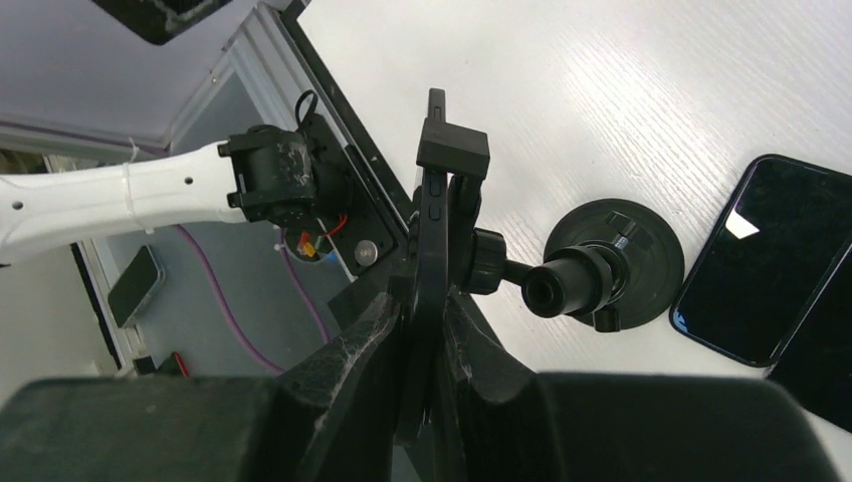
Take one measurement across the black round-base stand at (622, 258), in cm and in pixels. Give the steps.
True size ~ 10.9 cm
Endpoints: (575, 209), (668, 305)
Apparent size = sqrt((668 - 575)**2 + (305 - 209)**2) = 134 px
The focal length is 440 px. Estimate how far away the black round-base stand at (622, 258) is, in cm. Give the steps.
Distance = focal length * true size / apparent size = 440 * 10.9 / 134 = 35.8 cm
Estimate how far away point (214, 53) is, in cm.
60.8
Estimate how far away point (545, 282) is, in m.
0.159
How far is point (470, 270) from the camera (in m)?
0.163
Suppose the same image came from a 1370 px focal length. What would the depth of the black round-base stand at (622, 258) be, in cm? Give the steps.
Distance = focal length * true size / apparent size = 1370 * 10.9 / 134 = 111.4 cm
